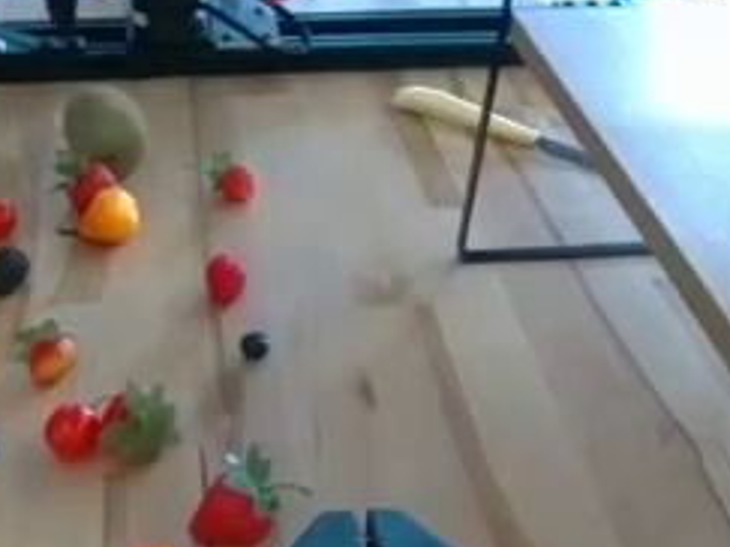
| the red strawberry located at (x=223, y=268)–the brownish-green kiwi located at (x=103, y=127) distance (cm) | 15 |
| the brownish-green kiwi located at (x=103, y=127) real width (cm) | 6 |
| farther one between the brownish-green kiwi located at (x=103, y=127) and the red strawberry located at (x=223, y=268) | brownish-green kiwi |
